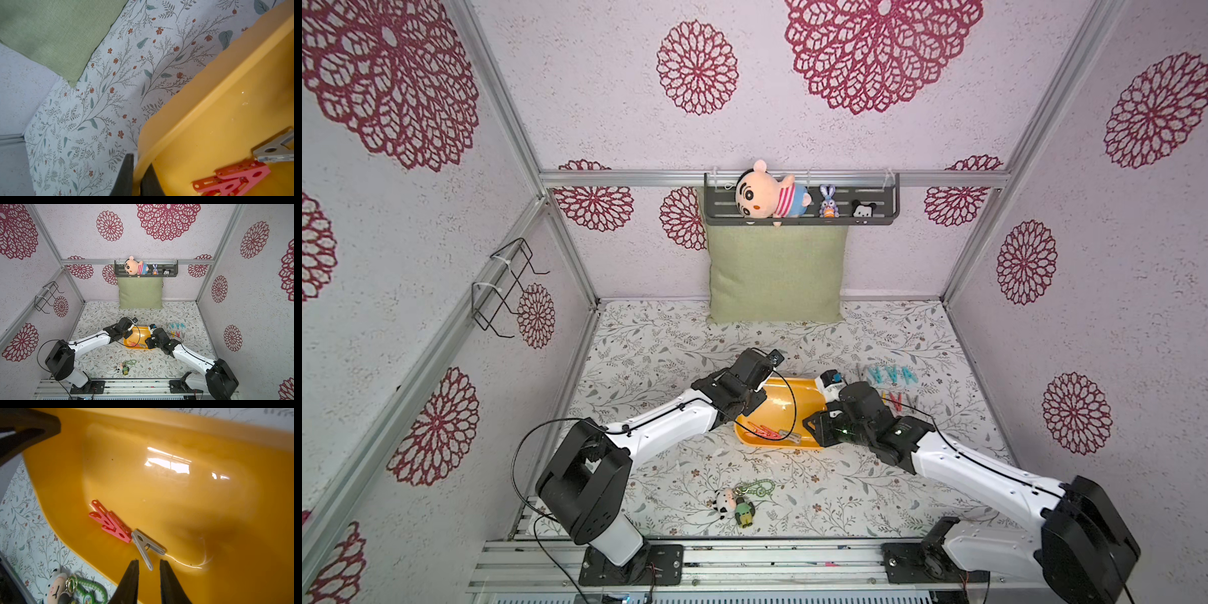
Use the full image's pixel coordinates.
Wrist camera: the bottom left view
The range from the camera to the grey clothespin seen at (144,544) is 161 millimetres.
